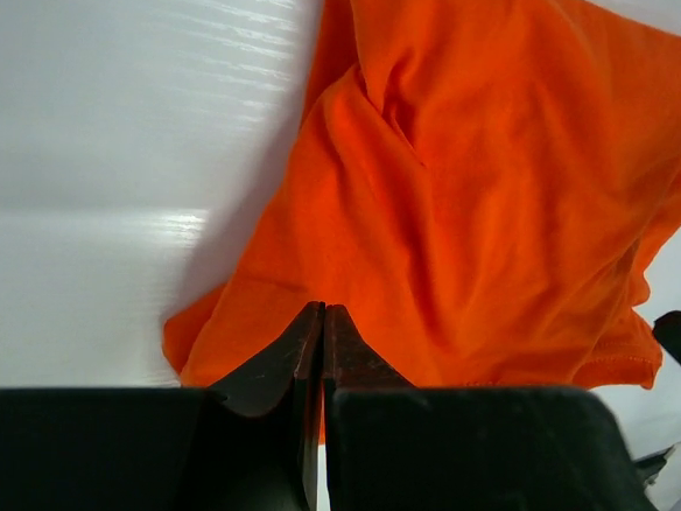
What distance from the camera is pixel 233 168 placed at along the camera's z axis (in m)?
0.158

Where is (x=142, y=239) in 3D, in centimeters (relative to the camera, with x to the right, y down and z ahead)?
(-6.9, -0.5, 15.9)

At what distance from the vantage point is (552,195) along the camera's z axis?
0.181 meters

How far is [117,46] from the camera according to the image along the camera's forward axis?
0.415ft

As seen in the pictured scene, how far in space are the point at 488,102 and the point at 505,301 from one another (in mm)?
90

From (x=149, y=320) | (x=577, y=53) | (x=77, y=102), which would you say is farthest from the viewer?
(x=149, y=320)

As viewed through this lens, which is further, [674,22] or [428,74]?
[674,22]

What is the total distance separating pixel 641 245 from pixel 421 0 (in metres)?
0.202

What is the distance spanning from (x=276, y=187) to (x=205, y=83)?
0.043m

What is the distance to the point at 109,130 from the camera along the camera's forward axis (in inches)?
5.38

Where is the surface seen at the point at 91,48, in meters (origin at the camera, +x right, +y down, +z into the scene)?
(-0.068, -0.056, 0.124)

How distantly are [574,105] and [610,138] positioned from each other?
21 millimetres

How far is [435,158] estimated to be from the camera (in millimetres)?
160

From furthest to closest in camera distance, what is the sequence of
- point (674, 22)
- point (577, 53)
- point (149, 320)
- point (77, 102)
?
point (674, 22), point (149, 320), point (577, 53), point (77, 102)

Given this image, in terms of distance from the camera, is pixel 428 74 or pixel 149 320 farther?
pixel 149 320

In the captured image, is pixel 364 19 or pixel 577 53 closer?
pixel 364 19

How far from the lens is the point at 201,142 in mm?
149

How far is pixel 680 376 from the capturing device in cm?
45.7

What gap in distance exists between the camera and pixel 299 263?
0.157 meters

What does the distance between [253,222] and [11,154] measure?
0.076m

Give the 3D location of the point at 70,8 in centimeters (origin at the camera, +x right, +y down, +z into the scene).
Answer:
(-7.0, -6.4, 11.8)

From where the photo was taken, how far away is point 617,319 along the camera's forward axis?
273mm
